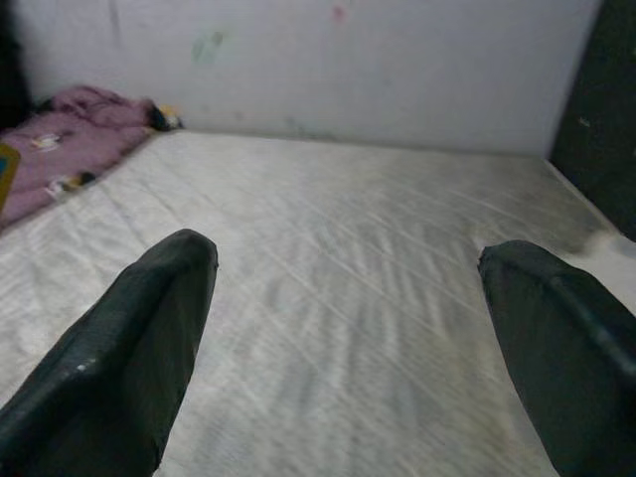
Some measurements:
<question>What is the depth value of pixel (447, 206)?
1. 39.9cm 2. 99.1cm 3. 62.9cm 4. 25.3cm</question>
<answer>2.</answer>
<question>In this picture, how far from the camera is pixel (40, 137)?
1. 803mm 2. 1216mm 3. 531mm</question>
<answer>2.</answer>
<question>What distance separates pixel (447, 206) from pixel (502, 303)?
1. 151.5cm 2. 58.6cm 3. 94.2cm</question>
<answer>3.</answer>
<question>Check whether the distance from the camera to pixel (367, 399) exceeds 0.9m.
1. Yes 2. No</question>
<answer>2.</answer>
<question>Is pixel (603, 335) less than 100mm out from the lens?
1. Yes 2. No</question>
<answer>1.</answer>
